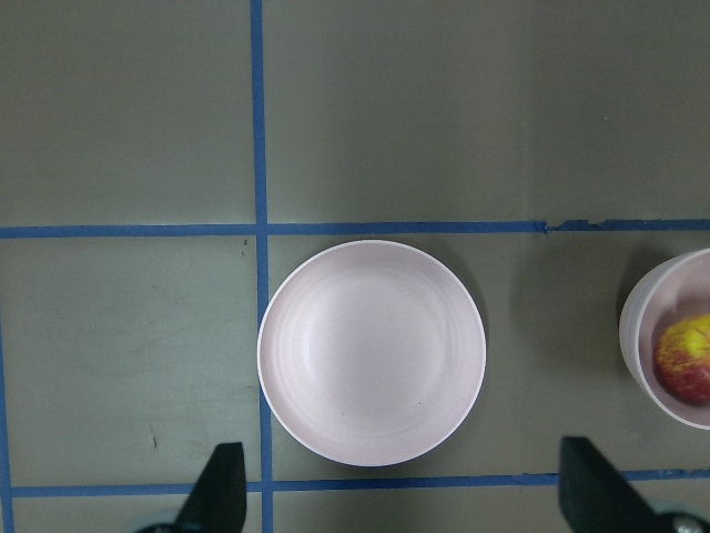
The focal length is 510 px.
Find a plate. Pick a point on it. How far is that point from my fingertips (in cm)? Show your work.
Where the fingertips would meet: pixel (397, 452), depth ≈ 16.0 cm
Plate: pixel (372, 351), depth ≈ 47.2 cm
Ahead = object depth - fingertip depth = 47.2 - 16.0 = 31.2 cm
Right of the fingertips ≈ -0.1 cm
Down from the fingertips ≈ 2.1 cm
Total distance = sqrt(ahead^2 + right^2 + down^2) = sqrt(31.2^2 + (-0.1)^2 + 2.1^2) = 31.3 cm
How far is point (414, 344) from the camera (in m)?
0.473
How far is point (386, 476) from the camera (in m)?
0.486
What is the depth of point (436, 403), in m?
0.472
